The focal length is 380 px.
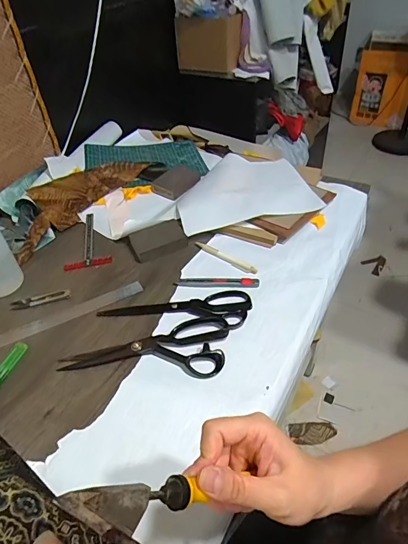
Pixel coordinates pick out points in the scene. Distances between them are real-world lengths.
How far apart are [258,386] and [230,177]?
0.46m

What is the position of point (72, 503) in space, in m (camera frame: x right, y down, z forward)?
(-0.070, 0.124, 0.201)

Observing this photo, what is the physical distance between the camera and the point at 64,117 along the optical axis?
1.33 m

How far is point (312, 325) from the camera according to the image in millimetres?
594

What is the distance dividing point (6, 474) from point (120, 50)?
1396 mm

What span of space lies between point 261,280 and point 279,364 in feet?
0.53

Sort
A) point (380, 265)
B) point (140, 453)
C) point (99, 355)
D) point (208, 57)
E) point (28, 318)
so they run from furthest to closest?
point (380, 265) > point (208, 57) > point (28, 318) > point (99, 355) > point (140, 453)

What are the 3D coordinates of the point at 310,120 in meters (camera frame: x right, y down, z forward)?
(0.479, -0.678, 1.687)

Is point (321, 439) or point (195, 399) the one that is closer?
point (195, 399)

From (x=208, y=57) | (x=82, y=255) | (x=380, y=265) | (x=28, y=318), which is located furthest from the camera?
(x=380, y=265)

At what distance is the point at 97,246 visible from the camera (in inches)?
29.29

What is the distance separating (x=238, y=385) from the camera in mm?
500

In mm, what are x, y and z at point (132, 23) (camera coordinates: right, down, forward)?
(-230, -803, 1216)

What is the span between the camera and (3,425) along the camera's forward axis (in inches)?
18.97

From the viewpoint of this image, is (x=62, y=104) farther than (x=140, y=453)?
Yes

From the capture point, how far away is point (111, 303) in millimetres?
635

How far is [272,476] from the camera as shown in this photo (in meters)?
0.28

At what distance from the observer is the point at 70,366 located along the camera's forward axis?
1.786ft

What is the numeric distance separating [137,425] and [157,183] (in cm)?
56.6

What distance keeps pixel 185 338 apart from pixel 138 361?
75 mm

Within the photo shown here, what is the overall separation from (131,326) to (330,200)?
479mm

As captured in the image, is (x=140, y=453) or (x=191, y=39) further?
(x=191, y=39)

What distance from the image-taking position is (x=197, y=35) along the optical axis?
122.2 centimetres
